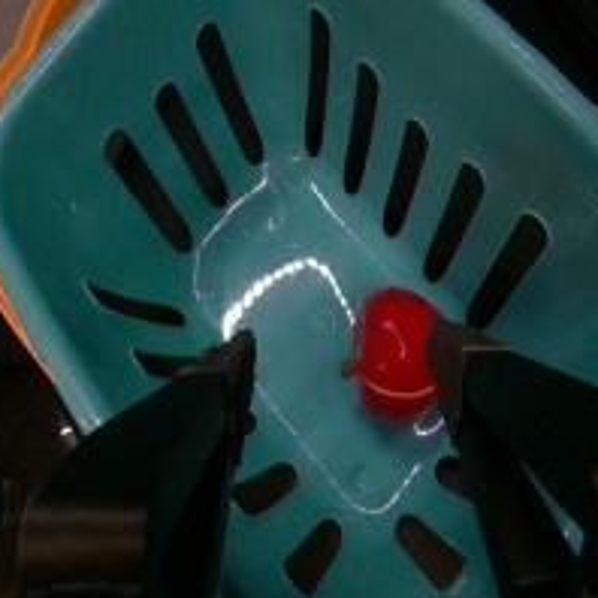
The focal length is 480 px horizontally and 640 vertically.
> How much distance separates the camera from point (403,363) (cm)? Digits only.
23.8
> How much distance separates the camera from point (490,43) (cm)? Digits only.
18.3
> How much distance separates the camera from point (363,206) (cm)? Digits only.
29.5
